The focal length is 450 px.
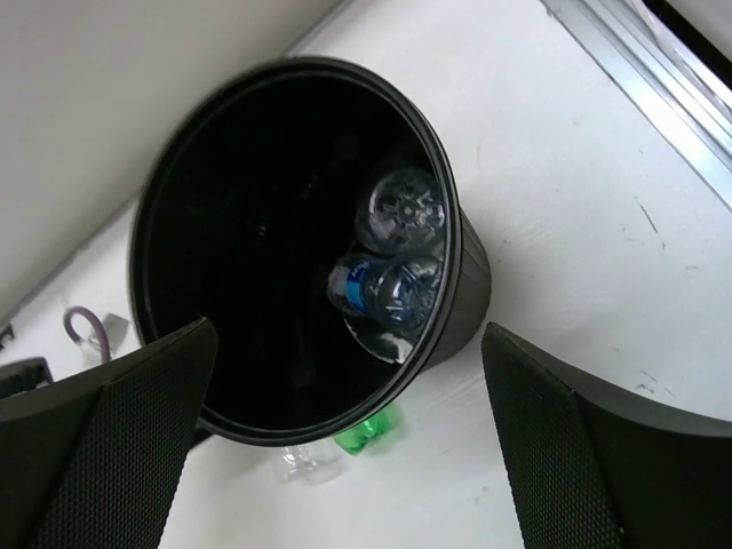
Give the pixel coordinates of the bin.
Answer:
[463, 287]

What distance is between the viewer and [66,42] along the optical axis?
48.7cm

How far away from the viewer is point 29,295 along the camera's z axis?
81.6 centimetres

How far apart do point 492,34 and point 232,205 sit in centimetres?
35.6

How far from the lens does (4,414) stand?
0.249 ft

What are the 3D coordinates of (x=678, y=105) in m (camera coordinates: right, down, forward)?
(0.299, -0.168, 0.423)

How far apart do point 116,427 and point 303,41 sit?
2.083 feet

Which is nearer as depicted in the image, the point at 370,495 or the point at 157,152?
the point at 370,495

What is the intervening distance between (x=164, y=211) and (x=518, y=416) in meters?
0.302

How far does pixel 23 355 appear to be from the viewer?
80.4cm

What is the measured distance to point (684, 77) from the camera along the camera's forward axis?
425mm

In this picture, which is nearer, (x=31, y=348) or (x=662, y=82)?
(x=662, y=82)

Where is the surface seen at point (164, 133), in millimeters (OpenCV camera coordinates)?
(-298, -218, 655)

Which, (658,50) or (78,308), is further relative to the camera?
(78,308)

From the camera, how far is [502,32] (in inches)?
19.59

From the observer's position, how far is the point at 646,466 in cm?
6.2

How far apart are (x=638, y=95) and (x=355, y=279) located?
0.334 meters

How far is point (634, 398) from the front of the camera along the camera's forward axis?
8.4cm
